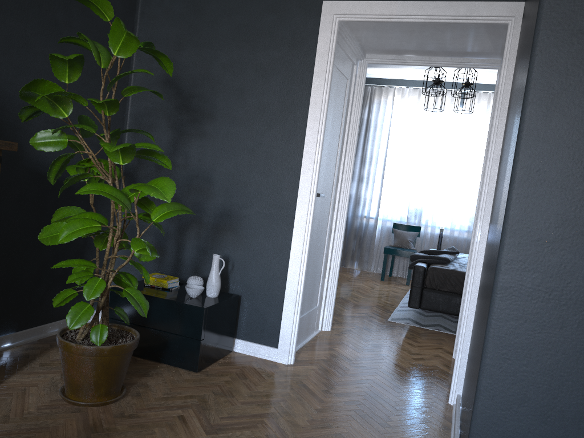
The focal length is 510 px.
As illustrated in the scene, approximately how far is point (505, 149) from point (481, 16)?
0.92 metres

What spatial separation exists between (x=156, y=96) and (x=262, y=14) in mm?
924

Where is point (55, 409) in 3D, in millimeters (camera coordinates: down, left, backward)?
(824, 1072, -2288)

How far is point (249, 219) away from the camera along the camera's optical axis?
10.9 feet

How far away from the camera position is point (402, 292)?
248 inches

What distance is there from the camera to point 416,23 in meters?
2.96

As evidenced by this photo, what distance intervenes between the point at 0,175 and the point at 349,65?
2.46m

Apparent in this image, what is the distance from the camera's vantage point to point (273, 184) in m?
3.27

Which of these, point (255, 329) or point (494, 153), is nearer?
point (494, 153)

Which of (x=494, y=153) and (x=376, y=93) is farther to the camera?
(x=376, y=93)

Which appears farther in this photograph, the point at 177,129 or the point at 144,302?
the point at 177,129

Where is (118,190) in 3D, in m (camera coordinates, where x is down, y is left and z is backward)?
(-0.16, 0.78, -2.28)

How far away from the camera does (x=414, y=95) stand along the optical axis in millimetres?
7375

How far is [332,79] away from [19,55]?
74.3 inches

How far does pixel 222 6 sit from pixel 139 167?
1.24m

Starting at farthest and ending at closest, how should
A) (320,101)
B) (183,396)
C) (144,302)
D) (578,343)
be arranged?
(320,101)
(183,396)
(144,302)
(578,343)

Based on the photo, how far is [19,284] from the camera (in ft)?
9.65

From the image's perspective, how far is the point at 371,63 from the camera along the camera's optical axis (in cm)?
397

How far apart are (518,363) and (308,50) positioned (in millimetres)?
2217

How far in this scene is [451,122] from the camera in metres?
7.21

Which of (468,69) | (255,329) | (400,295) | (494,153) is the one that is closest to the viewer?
(494,153)

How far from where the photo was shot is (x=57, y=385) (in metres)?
2.52

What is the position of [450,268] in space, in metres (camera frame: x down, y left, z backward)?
(0.39, -1.49, -4.73)
